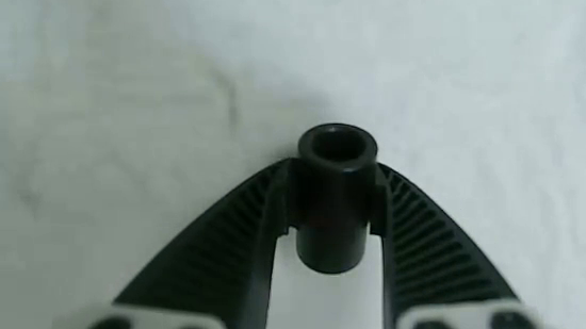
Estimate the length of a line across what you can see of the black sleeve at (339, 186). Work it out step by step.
Physical size ≈ 4.1 cm
Edges: (336, 272), (342, 123)
Apparent size = √((342 - 336)² + (272 - 123)²) = 149 px
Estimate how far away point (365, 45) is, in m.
0.130
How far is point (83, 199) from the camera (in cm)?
13.5
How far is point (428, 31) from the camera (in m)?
0.129
